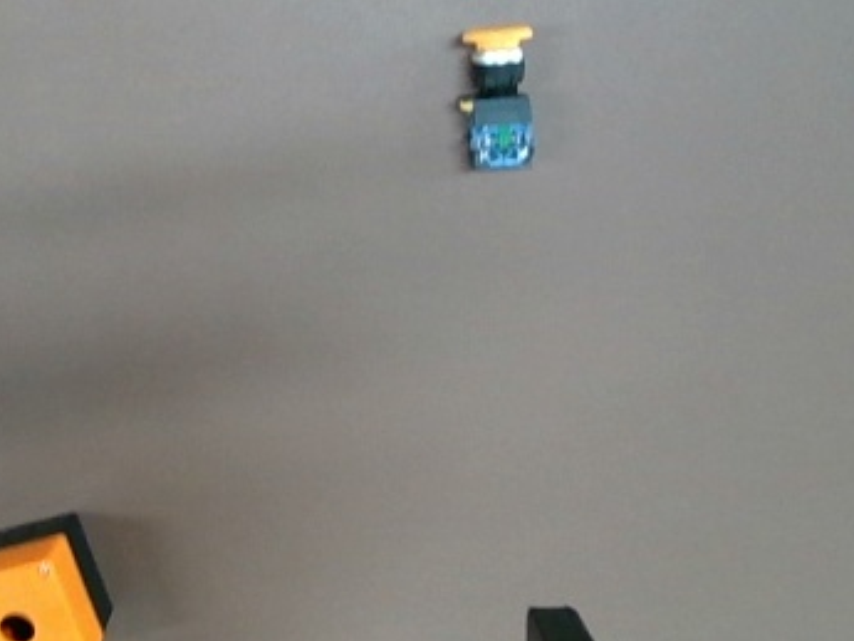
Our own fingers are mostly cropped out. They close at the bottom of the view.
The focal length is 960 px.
Determine whether the orange box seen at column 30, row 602 is positioned to the right of the gripper in the frame. Yes or no?

No.

How far must the end effector move forward until its tips are level with the orange box, in centimeters? Roughly is fine. Number only.

38

